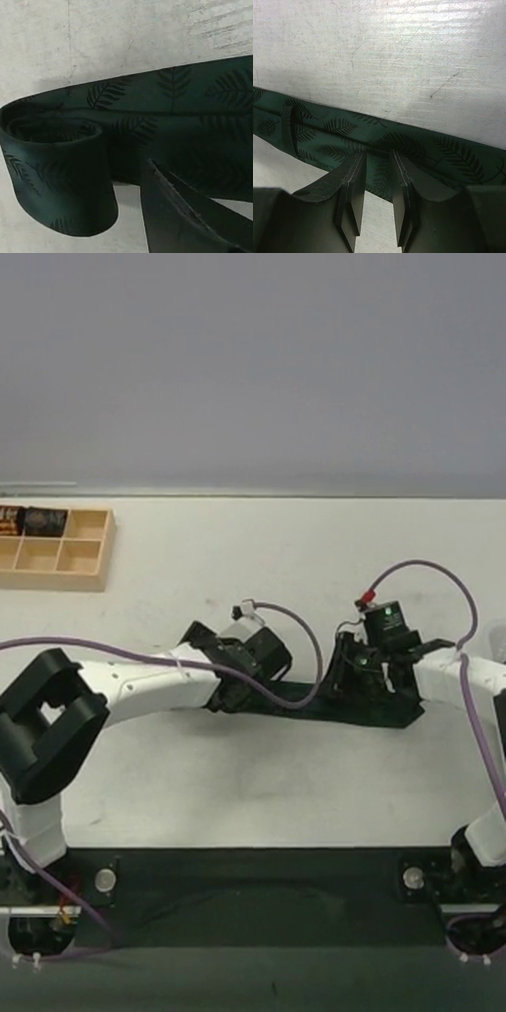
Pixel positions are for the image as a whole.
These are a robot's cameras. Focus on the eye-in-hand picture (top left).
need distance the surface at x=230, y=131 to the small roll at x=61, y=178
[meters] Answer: around 0.068 meters
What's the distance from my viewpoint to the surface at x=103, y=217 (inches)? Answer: around 6.6 inches
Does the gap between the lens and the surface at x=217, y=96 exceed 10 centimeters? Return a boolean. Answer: true
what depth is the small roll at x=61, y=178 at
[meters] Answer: around 0.156 meters
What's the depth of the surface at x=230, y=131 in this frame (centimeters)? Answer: around 14.9 centimeters
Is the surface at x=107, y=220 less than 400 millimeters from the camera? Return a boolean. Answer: true
